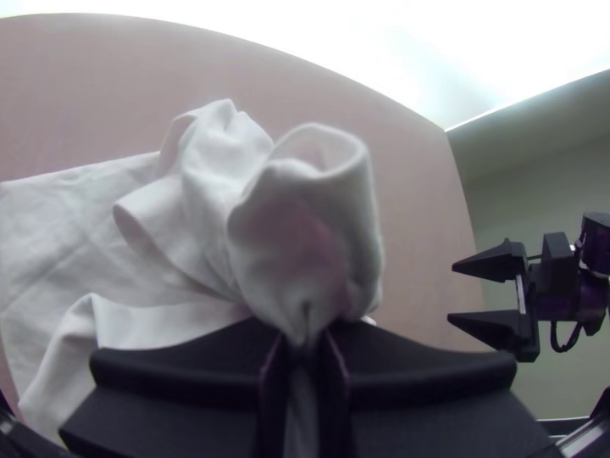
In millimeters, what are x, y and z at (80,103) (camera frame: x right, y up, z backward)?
(-204, 116, -190)

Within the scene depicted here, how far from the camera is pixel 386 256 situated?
0.396 metres

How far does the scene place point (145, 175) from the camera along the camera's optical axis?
21.9cm

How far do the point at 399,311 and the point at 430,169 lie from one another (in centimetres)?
32.4

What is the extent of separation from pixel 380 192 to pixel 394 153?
0.333 feet

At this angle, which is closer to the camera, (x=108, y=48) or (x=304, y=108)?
(x=108, y=48)

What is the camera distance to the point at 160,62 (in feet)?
0.812

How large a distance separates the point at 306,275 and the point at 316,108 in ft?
1.126

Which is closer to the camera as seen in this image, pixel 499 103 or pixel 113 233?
pixel 113 233

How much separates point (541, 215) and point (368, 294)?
5.557 feet

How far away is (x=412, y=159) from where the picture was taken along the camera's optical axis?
20.26 inches

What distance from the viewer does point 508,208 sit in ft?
4.430

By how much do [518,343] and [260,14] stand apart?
1.882 ft

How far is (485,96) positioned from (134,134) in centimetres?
93.6

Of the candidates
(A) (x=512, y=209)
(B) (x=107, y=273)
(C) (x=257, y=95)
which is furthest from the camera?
(A) (x=512, y=209)

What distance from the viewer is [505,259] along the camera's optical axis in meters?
0.296

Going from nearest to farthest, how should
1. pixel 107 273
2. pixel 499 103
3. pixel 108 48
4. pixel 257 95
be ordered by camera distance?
pixel 107 273 → pixel 108 48 → pixel 257 95 → pixel 499 103

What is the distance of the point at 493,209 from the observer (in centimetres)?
142.7

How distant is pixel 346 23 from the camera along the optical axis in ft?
1.443

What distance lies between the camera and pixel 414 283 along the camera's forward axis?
0.427m

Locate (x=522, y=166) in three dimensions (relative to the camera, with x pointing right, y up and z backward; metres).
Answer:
(1.182, 0.344, -1.245)

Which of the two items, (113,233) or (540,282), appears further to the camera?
(540,282)

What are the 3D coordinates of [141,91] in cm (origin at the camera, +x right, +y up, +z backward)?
(-15.9, 13.5, -23.0)
